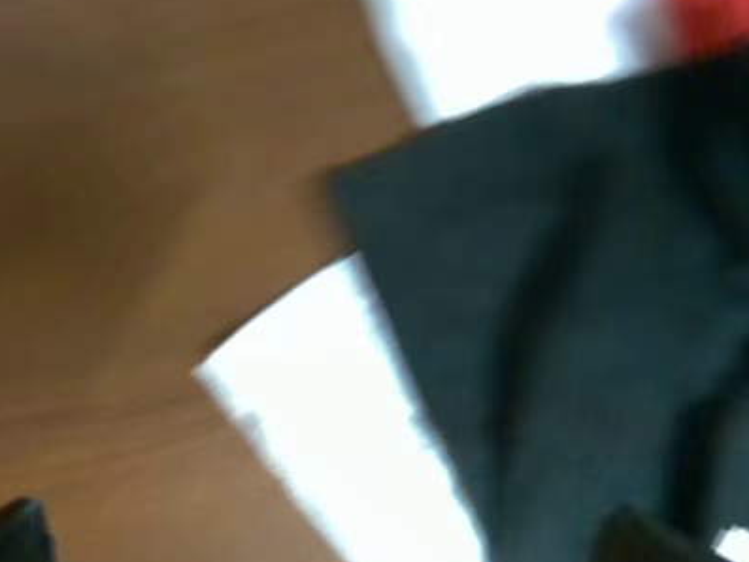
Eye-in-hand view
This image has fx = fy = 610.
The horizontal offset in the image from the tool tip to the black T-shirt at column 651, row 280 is 13.3 centimeters to the right.
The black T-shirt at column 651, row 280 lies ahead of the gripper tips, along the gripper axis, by 15.8 centimeters.
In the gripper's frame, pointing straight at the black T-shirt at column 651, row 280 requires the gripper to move down.
